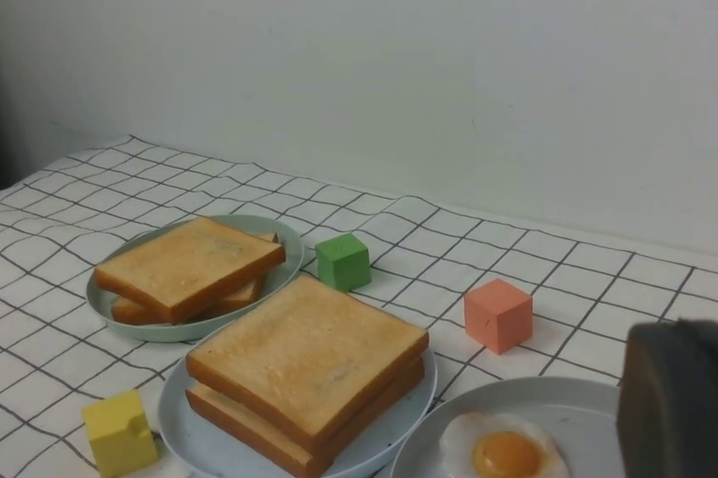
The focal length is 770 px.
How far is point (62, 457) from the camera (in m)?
0.508
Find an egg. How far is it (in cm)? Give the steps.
Location: (499, 451)
Opposite edges: (441, 449), (557, 449)
Span in pixels = 557 - 441 = 116 px
Actual span ≈ 6.9 cm
Depth = focal length * actual span / span in pixels = 770 * 6.9 / 116 = 45.8 cm
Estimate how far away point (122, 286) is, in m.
0.638
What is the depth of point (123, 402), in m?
0.499
